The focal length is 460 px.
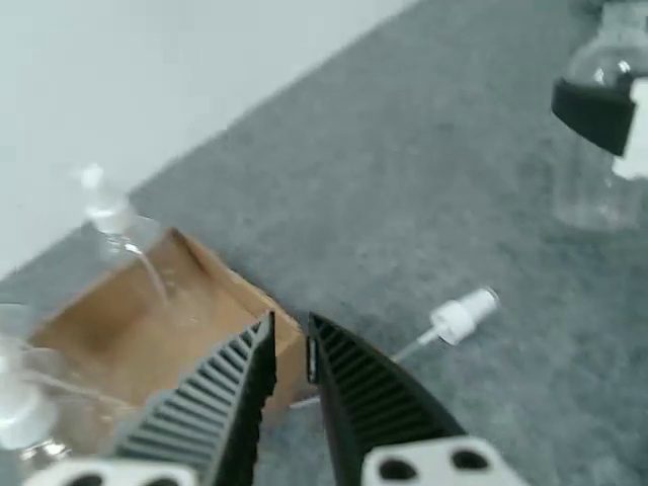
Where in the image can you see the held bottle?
[603, 172]

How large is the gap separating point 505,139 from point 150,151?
0.396 metres

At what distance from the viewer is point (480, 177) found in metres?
0.419

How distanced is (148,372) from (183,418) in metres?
0.333

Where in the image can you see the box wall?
(234, 295)

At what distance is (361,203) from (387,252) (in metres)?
0.068

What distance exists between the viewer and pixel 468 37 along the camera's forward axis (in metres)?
0.577

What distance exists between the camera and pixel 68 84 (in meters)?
0.458

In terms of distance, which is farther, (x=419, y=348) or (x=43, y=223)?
(x=43, y=223)

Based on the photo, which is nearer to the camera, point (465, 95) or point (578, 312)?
point (578, 312)

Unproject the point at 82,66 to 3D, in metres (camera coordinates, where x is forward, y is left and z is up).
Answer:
(0.457, 0.239, 0.182)

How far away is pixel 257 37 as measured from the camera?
557 millimetres

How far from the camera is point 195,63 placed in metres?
0.527

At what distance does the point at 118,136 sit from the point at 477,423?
0.461 m

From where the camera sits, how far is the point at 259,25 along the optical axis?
55.0cm

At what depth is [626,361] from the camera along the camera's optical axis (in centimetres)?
28.4

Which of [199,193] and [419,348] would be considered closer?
[419,348]

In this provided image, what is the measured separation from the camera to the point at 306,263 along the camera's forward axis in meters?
0.407

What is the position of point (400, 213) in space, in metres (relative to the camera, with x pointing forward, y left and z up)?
(0.414, -0.071, 0.032)
